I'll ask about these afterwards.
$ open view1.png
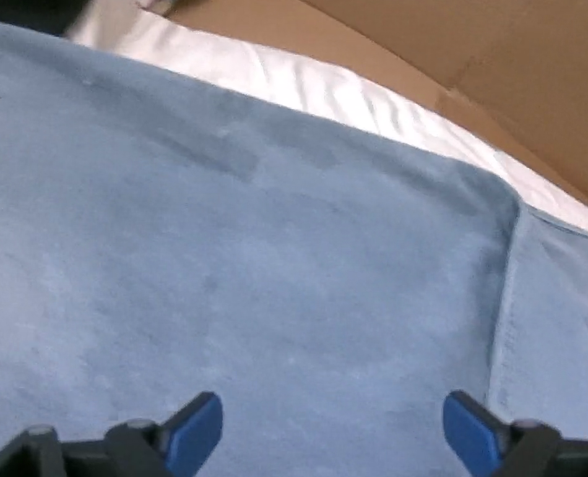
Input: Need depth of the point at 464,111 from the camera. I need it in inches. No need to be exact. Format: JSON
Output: {"estimate_in": 17}
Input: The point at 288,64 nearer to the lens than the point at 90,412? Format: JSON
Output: {"estimate": false}
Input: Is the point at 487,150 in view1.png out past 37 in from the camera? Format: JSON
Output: {"estimate": false}
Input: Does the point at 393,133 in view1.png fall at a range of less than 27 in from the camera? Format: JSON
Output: {"estimate": true}
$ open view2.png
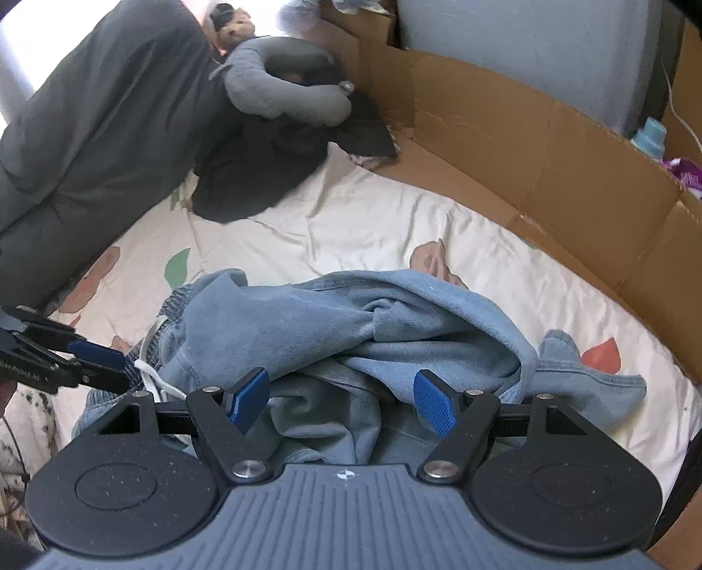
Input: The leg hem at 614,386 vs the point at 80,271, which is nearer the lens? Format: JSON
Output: {"estimate": "leg hem at 614,386"}
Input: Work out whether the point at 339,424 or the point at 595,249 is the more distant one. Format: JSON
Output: {"estimate": "point at 595,249"}
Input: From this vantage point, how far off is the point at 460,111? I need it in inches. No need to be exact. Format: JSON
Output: {"estimate_in": 20}
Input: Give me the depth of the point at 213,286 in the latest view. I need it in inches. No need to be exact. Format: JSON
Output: {"estimate_in": 14}
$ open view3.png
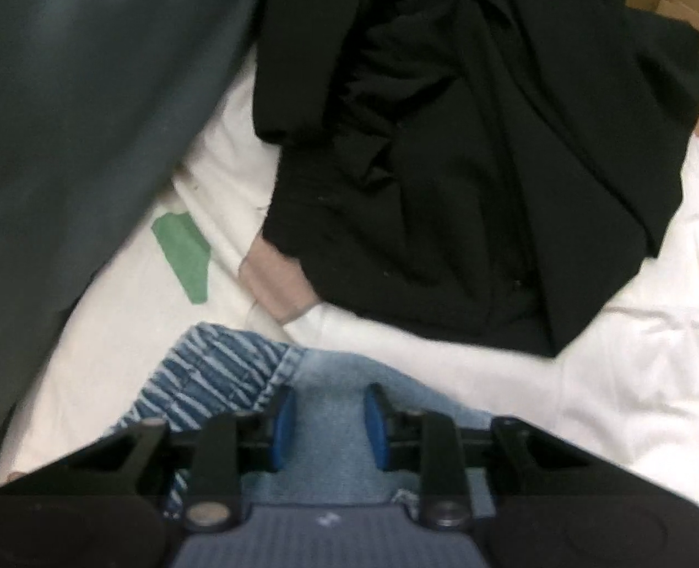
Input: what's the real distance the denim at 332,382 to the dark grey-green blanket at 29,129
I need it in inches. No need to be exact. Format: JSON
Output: {"estimate_in": 7}
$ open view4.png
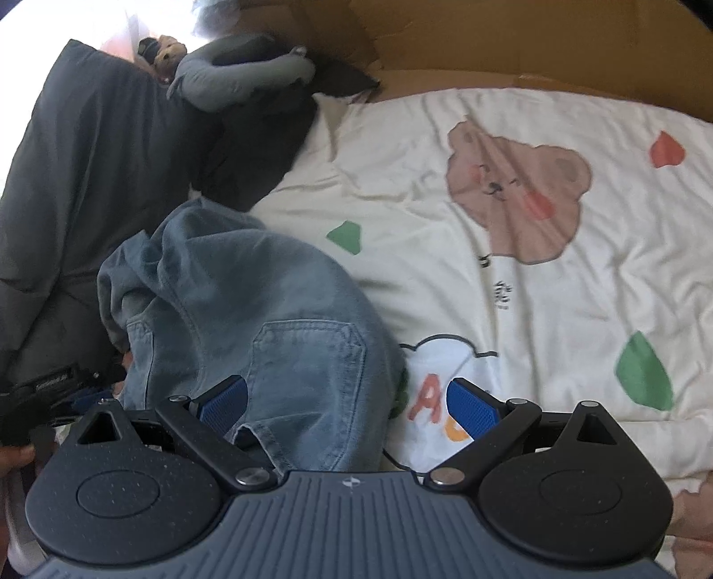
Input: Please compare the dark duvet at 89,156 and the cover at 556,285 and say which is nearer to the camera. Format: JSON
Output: {"estimate": "cover"}
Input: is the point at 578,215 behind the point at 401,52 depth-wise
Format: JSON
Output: {"estimate": false}
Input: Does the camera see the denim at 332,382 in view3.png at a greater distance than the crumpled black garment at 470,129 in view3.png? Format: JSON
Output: {"estimate": false}
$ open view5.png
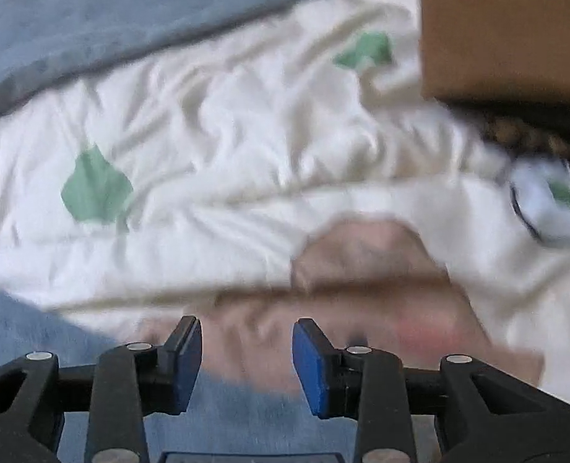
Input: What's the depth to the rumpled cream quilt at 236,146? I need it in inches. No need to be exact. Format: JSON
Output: {"estimate_in": 11}
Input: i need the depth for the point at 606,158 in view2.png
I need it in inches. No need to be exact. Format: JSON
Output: {"estimate_in": 12}
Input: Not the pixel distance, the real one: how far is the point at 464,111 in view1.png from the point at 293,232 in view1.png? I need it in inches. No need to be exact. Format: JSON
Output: {"estimate_in": 11}
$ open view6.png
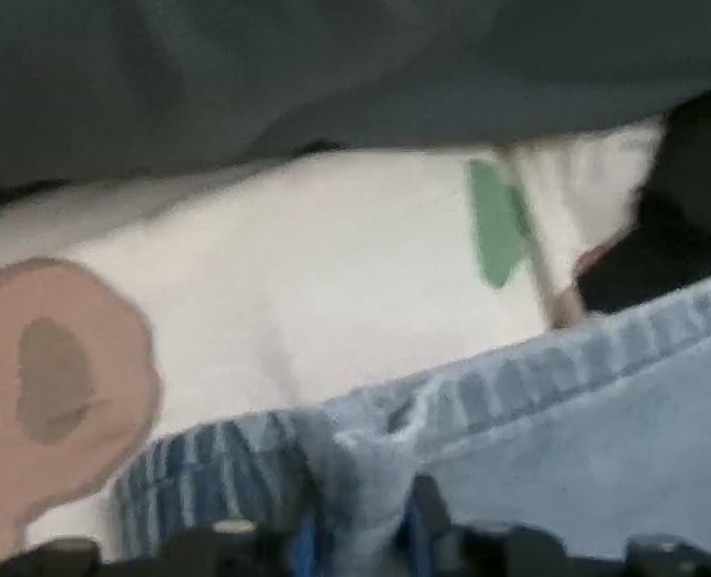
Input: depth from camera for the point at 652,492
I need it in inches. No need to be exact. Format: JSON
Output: {"estimate_in": 7}
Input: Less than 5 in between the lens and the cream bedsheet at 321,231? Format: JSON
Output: {"estimate": false}
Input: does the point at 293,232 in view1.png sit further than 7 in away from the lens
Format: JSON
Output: {"estimate": true}
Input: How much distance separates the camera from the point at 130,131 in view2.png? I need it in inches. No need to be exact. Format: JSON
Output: {"estimate_in": 19}
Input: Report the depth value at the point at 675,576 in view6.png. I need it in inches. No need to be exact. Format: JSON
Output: {"estimate_in": 3}
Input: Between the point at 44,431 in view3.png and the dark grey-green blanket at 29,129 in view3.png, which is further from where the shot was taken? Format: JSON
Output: {"estimate": "point at 44,431 in view3.png"}
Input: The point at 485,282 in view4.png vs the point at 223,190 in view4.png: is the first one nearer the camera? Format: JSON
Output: {"estimate": true}
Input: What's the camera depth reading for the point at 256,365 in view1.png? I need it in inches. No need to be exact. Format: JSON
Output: {"estimate_in": 9}
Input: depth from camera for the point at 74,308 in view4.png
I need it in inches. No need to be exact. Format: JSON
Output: {"estimate_in": 20}
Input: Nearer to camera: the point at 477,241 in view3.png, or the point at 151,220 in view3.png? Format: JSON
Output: {"estimate": "point at 477,241 in view3.png"}
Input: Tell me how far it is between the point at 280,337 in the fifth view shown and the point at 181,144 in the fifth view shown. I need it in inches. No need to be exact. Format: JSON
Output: {"estimate_in": 6}
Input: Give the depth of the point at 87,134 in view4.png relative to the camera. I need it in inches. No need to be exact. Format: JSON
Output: {"estimate_in": 17}
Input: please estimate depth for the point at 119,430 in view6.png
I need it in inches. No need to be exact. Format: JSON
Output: {"estimate_in": 8}
